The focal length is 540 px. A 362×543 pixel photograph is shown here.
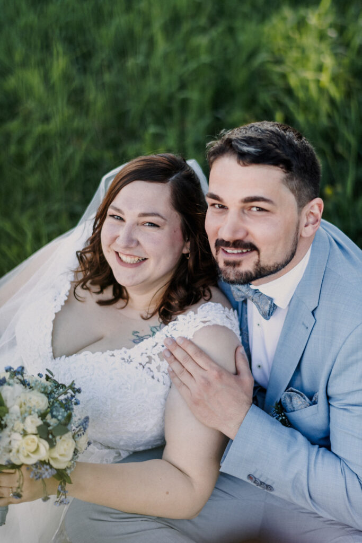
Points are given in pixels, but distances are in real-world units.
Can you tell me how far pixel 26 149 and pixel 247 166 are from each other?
124 inches

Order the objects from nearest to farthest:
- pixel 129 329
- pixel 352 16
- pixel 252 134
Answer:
pixel 252 134 < pixel 129 329 < pixel 352 16

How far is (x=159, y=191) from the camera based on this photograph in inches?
98.4

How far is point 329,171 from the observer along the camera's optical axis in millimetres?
4277

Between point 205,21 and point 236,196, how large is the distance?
362cm

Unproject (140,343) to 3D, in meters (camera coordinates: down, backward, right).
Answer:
(0.33, -2.53, -0.19)

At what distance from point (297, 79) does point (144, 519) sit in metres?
3.60

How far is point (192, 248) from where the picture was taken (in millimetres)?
2643

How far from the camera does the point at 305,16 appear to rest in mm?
4996

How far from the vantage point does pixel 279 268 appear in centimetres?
228

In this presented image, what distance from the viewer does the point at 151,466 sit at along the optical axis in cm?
221

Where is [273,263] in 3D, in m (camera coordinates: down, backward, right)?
(-0.03, -2.26, 0.38)

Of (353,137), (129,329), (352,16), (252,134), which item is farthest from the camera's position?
(352,16)

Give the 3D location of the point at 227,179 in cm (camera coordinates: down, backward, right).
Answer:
(-37, -220, 19)

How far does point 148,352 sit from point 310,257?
2.76 ft

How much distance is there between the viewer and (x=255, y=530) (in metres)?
2.50

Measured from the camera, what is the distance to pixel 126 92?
4.96m

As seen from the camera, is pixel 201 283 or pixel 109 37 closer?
pixel 201 283

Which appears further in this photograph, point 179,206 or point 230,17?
point 230,17

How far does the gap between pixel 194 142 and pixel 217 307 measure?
7.45ft

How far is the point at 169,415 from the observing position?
233 centimetres

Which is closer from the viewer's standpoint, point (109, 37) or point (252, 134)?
point (252, 134)

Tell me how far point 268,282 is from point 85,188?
2743 millimetres
